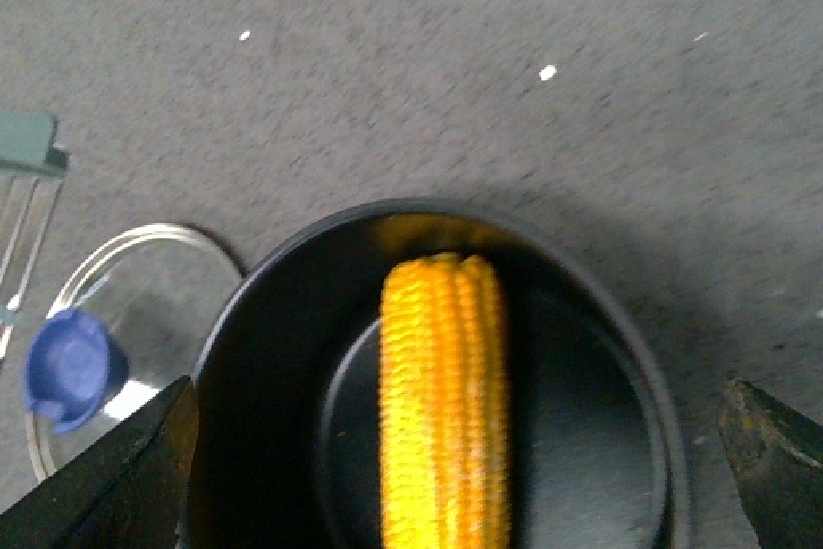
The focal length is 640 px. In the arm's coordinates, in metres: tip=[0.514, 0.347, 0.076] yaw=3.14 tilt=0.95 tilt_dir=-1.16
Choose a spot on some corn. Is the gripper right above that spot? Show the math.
Corn: at (445, 514)
Spot straight below the gripper: (624, 433)
Gap right in the picture ≈ -0.057 m
Gap up in the picture ≈ -0.029 m
Picture right, in the arm's axes = (cos(yaw), sin(yaw)) = (cos(3.14), sin(3.14)) = (-1.000, 0.002)
Picture up, in the arm's axes = (-sin(yaw), cos(yaw)) = (-0.002, -1.000)
Move = gap right × picture right + gap up × picture up = -0.057 × (-1.000, 0.002) + (-0.029) × (-0.002, -1.000) = (0.057, 0.029) m
Goal = tip + move = (0.514, 0.347) + (0.057, 0.029) = (0.571, 0.376) m
Length of the move = √(0.057² + 0.029²) = 0.064 m
Lined up (within 0.02 m)? 0.064 ≥ 0.02, so no
